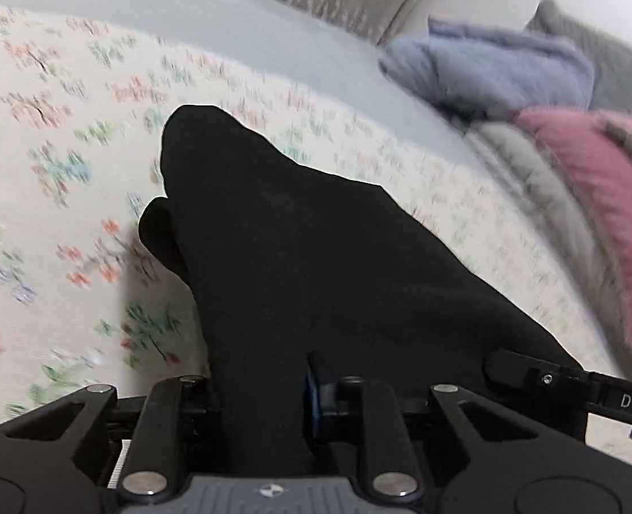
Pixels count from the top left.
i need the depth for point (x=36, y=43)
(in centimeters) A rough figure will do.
29 centimeters
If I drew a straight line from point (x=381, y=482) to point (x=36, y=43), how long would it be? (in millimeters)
416 millimeters
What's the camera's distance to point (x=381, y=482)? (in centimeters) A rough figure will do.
6 centimeters
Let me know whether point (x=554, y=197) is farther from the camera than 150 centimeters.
No
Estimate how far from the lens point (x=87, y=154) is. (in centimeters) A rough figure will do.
24 centimeters
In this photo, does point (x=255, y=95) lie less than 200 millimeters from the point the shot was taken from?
No
